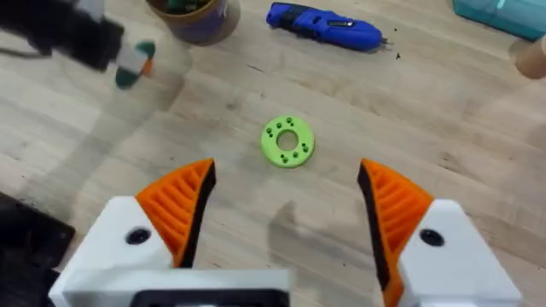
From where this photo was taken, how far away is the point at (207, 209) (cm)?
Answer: 53
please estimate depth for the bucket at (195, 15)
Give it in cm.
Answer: 50
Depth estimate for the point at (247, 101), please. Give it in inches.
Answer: 22
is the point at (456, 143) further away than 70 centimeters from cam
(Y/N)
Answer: N
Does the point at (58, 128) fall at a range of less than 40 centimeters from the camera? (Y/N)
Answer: N
